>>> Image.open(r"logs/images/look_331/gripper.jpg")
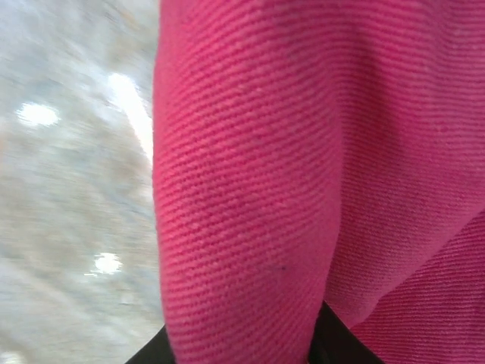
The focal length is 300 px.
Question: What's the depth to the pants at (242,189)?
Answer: around 5.2 cm

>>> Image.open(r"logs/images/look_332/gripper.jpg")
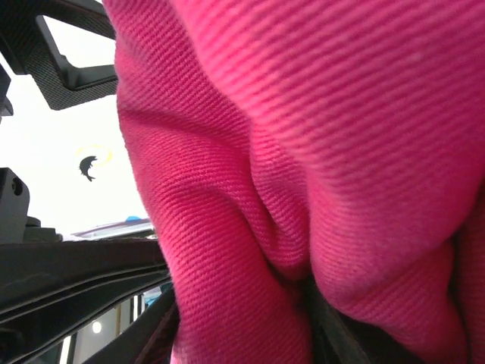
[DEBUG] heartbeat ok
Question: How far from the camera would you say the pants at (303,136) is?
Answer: around 5.1 cm

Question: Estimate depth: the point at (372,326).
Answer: around 6.2 cm

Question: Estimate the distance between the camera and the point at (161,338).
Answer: around 6.4 cm

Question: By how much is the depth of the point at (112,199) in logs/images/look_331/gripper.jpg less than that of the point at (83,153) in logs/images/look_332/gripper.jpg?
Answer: 56.2 cm

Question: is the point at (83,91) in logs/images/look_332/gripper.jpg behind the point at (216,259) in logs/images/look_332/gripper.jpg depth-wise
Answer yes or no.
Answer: yes

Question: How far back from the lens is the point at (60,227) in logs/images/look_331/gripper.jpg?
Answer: around 15.1 cm

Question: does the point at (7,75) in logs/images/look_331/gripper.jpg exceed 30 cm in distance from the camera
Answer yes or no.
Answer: no

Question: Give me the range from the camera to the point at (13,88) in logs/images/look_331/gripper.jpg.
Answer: around 14.0 cm

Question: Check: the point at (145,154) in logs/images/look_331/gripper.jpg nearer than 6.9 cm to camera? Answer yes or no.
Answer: no

